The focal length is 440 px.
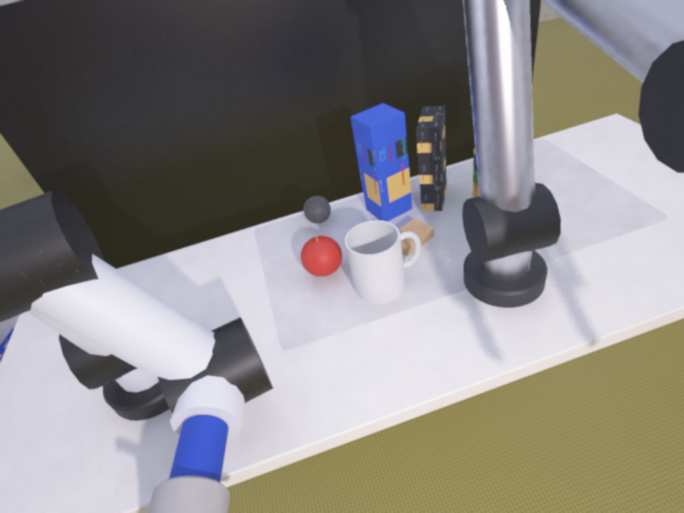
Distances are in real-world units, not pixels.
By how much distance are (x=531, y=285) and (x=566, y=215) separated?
235 millimetres

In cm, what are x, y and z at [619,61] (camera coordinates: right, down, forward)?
(23.8, -16.7, 37.5)

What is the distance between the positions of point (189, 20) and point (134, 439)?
0.875 metres

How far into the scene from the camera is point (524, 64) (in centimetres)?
51.9

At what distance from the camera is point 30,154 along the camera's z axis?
41.81 inches

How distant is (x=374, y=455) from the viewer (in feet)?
3.747

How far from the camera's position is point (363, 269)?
67.5 centimetres

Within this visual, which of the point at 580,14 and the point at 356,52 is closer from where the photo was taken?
the point at 580,14

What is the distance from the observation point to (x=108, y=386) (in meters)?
0.646

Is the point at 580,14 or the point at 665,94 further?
the point at 580,14

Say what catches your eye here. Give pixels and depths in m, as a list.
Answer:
- box (432, 157): 0.800 m
- mug (381, 268): 0.668 m
- ball (317, 209): 0.877 m

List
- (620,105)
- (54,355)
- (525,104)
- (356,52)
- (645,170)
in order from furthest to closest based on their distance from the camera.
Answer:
(620,105) → (356,52) → (645,170) → (54,355) → (525,104)

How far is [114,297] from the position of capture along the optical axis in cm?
44.7

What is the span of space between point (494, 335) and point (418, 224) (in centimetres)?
26.7

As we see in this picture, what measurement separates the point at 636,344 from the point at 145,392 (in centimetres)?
128.4

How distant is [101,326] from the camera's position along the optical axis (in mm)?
442

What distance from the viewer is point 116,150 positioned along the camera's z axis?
1.111 metres

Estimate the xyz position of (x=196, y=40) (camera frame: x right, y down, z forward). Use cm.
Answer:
(-33.8, -50.0, 101.4)
